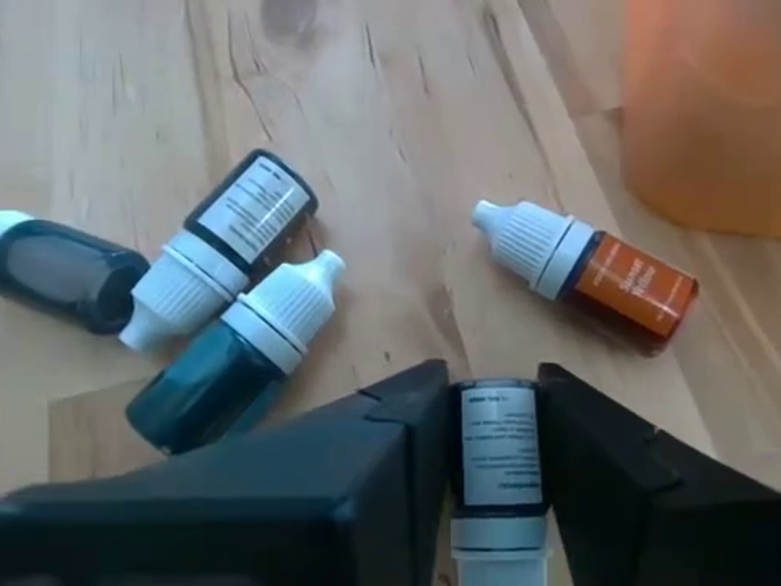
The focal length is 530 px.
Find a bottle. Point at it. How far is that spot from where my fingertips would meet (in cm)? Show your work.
Where the fingertips would meet: pixel (500, 384), depth ≈ 10.9 cm
Bottle: pixel (49, 266), depth ≈ 9.6 cm
Forward = object depth - fingertip depth = 9.6 - 10.9 = -1.3 cm
Right of the fingertips ≈ -8.5 cm
Down from the fingertips ≈ -2.4 cm
Total distance = sqrt(forward^2 + right^2 + down^2) = sqrt((-1.3)^2 + (-8.5)^2 + (-2.4)^2) = 8.9 cm
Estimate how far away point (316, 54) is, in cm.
13.3
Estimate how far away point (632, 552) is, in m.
0.06
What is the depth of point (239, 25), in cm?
13.5
